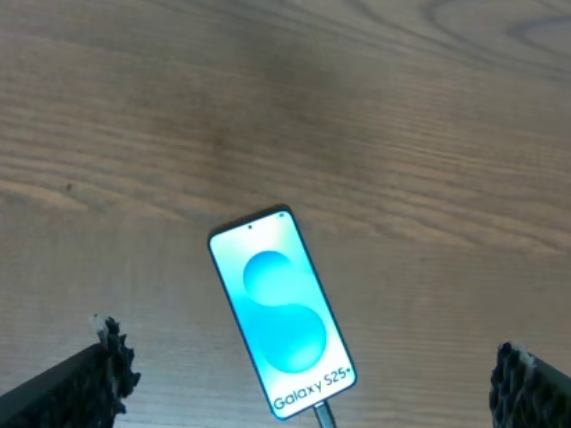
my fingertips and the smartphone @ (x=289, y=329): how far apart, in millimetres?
277 millimetres
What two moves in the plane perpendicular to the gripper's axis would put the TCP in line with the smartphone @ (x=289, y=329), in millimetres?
left 19 millimetres and down 171 millimetres
